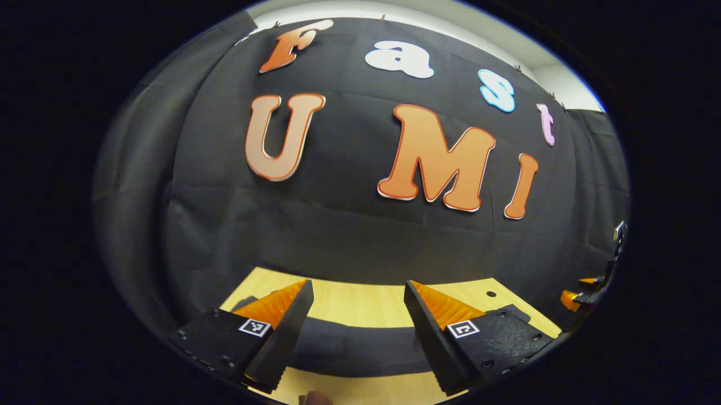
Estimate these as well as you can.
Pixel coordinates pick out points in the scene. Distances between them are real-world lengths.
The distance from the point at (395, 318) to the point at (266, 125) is 32.3 inches.
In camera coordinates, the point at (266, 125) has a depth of 18.6 inches.
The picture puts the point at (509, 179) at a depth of 19.4 inches.
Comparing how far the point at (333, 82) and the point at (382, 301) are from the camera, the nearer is the point at (333, 82).
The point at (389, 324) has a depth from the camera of 17.1 inches.
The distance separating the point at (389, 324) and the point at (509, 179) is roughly 27.5 inches.
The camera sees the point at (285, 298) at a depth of 4.2 inches.
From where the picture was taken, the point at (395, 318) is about 18.3 inches away.
